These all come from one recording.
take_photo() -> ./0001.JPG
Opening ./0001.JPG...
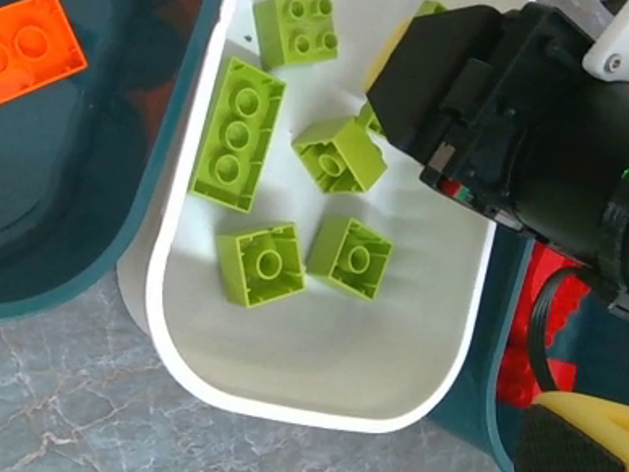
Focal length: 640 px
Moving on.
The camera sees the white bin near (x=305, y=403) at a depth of 10.0 inches.
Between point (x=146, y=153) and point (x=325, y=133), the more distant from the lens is point (x=325, y=133).
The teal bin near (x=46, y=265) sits 8.5 inches from the camera.
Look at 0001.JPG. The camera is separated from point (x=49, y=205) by 9.6 inches.
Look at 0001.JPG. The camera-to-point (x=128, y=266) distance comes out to 9.7 inches.
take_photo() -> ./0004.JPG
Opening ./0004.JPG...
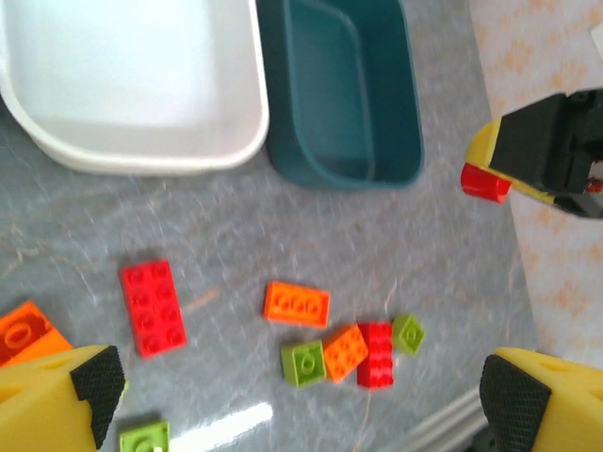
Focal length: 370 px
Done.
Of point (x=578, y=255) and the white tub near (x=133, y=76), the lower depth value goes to the white tub near (x=133, y=76).
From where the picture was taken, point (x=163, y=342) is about 10.2 inches away.
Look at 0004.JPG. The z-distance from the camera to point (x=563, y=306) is 23.8 inches.
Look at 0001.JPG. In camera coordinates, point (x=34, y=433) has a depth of 9.9 inches.
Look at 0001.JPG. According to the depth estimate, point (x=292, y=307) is 12.6 inches from the camera.
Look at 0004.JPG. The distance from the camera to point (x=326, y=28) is 16.6 inches.
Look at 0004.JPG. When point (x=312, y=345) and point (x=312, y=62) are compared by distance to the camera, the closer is point (x=312, y=345).
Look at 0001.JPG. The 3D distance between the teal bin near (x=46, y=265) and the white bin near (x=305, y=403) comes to 4.4 inches.
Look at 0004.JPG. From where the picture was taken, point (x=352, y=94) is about 16.9 inches away.
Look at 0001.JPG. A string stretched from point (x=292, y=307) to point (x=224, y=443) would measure 2.8 inches.
